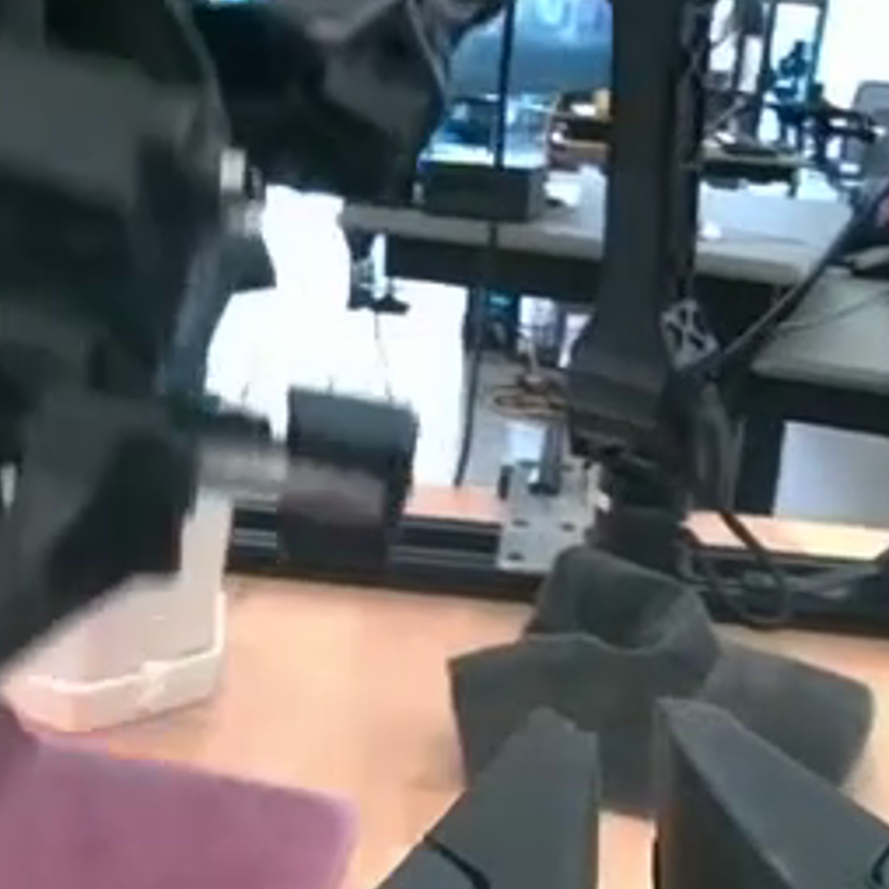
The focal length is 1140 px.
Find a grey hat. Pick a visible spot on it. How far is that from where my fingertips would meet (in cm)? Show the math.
Where the fingertips would meet: at (615, 730), depth ~ 11.0 cm
Grey hat: at (621, 649), depth ~ 52.1 cm
Forward = object depth - fingertip depth = 52.1 - 11.0 = 41.1 cm
Right of the fingertips ~ 4.1 cm
Down from the fingertips ~ 3.5 cm
Straight-line distance = sqrt(forward**2 + right**2 + down**2) = sqrt(41.1**2 + 4.1**2 + 3.5**2) = 41.5 cm
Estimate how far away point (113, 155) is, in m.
0.24
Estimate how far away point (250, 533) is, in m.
0.69
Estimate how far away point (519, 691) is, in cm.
50.4
